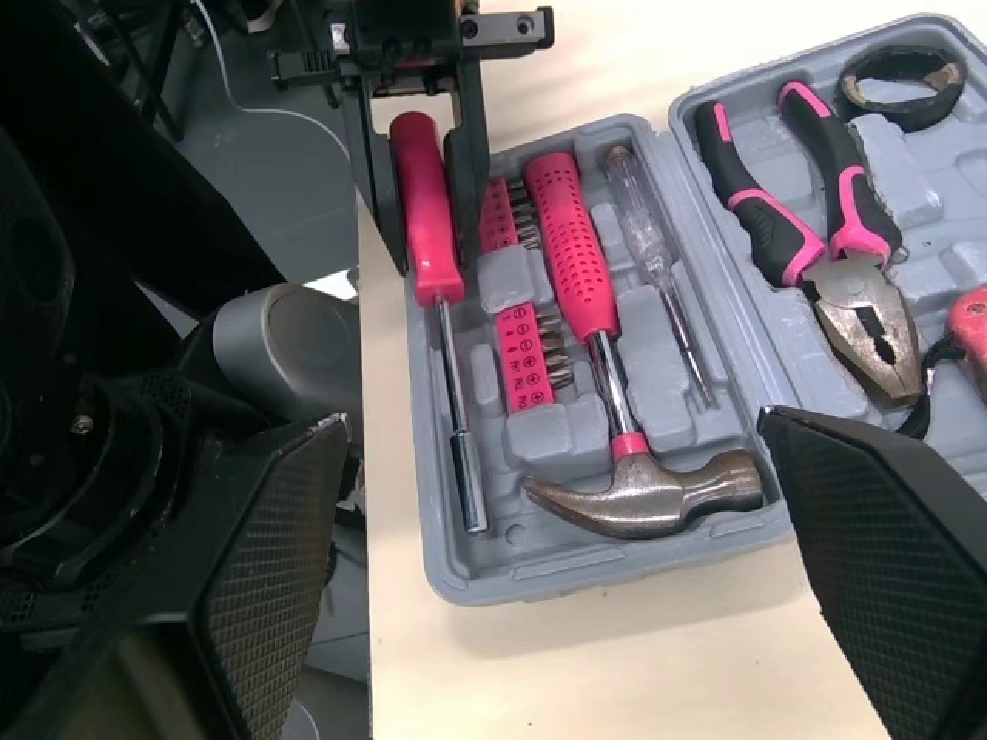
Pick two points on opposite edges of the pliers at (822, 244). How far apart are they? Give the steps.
Real span ≈ 4.7 cm
Opposite edges: (763, 275), (884, 213)
Apparent span = √((884 − 763)² + (275 − 213)²) = 136 px
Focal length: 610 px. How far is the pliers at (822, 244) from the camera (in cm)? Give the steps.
Depth = focal length × real span / apparent span = 610 × 4.7 / 136 = 21.1 cm
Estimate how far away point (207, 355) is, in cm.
37.5
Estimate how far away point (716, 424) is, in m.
0.198
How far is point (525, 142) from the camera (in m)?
0.306
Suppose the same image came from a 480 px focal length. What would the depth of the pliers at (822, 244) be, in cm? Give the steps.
Depth = focal length × real span / apparent span = 480 × 4.7 / 136 = 16.6 cm
